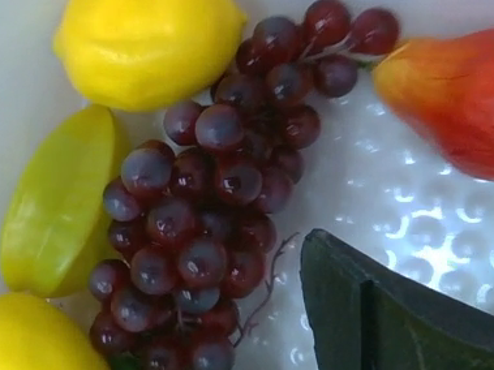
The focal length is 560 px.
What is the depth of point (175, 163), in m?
0.237
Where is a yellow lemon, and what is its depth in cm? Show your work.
Location: (146, 38)
Edges: (66, 8), (225, 67)
Span in the image = √((225 − 66)² + (67 − 8)²) = 170 px
Real span ≈ 7.4 cm
Depth = focal length × real span ÷ span in the image = 560 × 7.4 ÷ 170 = 24.4 cm
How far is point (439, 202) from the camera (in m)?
0.251
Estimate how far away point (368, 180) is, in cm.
26.0
